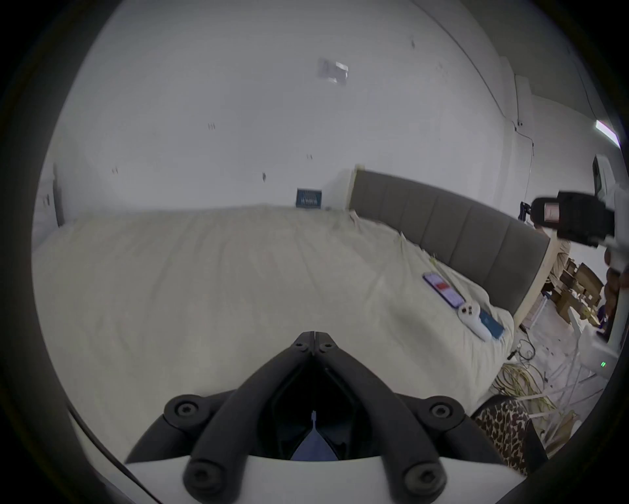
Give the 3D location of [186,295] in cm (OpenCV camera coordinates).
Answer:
(-27.2, 9.0, 32.6)

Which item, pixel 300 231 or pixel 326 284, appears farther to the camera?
pixel 300 231

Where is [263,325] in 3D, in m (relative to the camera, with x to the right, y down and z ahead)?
(-0.095, 0.134, 0.316)

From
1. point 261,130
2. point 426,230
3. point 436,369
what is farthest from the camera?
point 261,130

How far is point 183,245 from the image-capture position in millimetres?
491

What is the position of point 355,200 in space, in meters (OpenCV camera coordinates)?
(0.262, -0.338, 1.151)

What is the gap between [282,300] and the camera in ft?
1.269

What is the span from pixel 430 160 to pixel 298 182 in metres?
1.383

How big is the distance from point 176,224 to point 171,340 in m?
0.581

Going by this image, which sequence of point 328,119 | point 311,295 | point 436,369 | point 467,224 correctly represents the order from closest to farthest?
point 436,369
point 311,295
point 467,224
point 328,119

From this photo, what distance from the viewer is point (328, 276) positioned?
49.5cm

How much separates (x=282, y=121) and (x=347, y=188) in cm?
64.8

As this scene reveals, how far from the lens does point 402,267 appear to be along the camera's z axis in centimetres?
58.9

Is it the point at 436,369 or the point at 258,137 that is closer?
the point at 436,369

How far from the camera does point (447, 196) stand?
0.588 m

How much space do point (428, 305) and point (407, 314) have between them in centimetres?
9.3

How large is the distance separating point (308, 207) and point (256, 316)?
0.993m

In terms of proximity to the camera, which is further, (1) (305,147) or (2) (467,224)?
(1) (305,147)

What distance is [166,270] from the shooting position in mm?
372

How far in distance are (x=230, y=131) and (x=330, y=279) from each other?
957 mm

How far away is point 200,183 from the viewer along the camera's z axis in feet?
2.881

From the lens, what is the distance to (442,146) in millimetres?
1444

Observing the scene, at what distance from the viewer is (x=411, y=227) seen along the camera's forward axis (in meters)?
0.763
